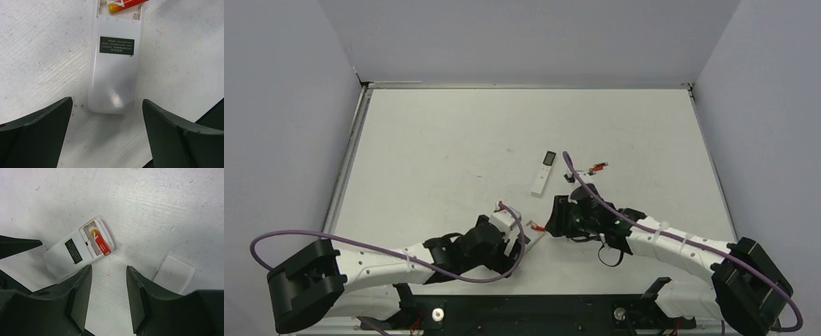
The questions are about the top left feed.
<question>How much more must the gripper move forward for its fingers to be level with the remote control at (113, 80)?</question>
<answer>~17 millimetres.</answer>
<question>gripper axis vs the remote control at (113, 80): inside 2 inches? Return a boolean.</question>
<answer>True</answer>
